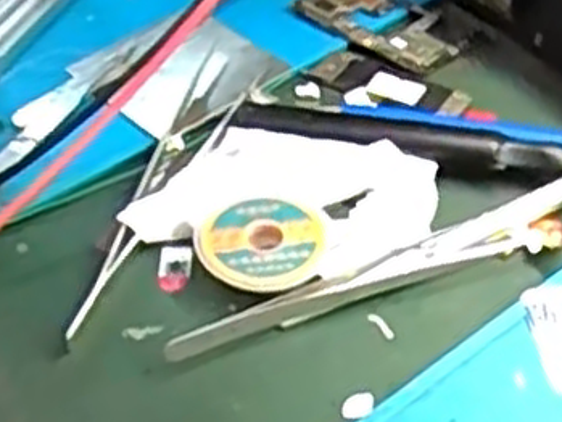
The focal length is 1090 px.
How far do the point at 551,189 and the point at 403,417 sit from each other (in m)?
0.104

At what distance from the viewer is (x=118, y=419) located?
32.8 centimetres

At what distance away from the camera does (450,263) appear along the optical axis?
36.1cm

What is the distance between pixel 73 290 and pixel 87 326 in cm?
2.0

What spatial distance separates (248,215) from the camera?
1.217 ft

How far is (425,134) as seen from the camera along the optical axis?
1.313 ft

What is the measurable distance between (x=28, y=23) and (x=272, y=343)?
0.675ft

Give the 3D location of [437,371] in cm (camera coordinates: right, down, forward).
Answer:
(4.8, 4.9, 33.2)

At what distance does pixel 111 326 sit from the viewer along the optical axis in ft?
1.168

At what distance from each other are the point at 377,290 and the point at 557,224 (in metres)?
0.069

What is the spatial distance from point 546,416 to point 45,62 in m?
0.249

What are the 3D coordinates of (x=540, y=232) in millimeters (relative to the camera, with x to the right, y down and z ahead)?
(89, 7, 368)

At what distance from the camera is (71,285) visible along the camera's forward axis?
0.369m

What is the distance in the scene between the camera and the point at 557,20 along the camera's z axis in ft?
1.365

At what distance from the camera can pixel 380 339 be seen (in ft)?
1.131

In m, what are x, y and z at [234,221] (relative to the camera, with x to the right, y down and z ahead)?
(-0.016, 0.004, 0.369)

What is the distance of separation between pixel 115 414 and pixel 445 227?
0.126 m

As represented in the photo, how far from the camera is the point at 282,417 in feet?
1.052
